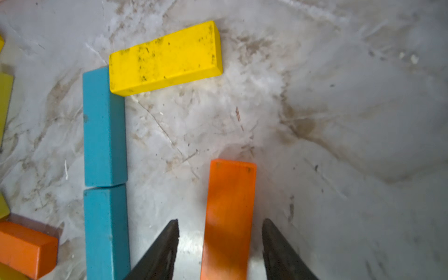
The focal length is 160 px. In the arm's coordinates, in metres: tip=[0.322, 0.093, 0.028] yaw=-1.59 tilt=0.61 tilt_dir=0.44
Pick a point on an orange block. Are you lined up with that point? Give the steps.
Orange block: pixel (231, 196)
Where the gripper would land if lowered vertically: (221, 228)
Gap right in the image ≈ 0.006 m
Gap up in the image ≈ 0.018 m
Image right, in the arm's axes = (cos(yaw), sin(yaw)) = (cos(-1.59), sin(-1.59)) = (-0.019, -1.000)
Image up, in the arm's axes = (-sin(yaw), cos(yaw)) = (1.000, -0.019)
Move = gap right × image right + gap up × image up = 0.006 × (-0.019, -1.000) + 0.018 × (1.000, -0.019) = (0.018, -0.006) m
Target = tip + move = (0.322, 0.093) + (0.018, -0.006) = (0.340, 0.087) m
Distance to move = √(0.018² + (-0.006)²) = 0.019 m
Lined up (within 0.02 m)? 0.019 < 0.02, so yes
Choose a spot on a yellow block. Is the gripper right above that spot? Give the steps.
Yellow block: pixel (179, 58)
Where the gripper would land if lowered vertically: (221, 228)
Gap right in the image ≈ -0.029 m
Gap up in the image ≈ 0.101 m
Image right, in the arm's axes = (cos(yaw), sin(yaw)) = (cos(-1.59), sin(-1.59)) = (-0.019, -1.000)
Image up, in the arm's axes = (-sin(yaw), cos(yaw)) = (1.000, -0.019)
Move = gap right × image right + gap up × image up = -0.029 × (-0.019, -1.000) + 0.101 × (1.000, -0.019) = (0.102, 0.027) m
Target = tip + move = (0.322, 0.093) + (0.102, 0.027) = (0.424, 0.120) m
Distance to move = √(0.102² + 0.027²) = 0.106 m
Lined up (within 0.02 m)? 0.106 ≥ 0.02, so no
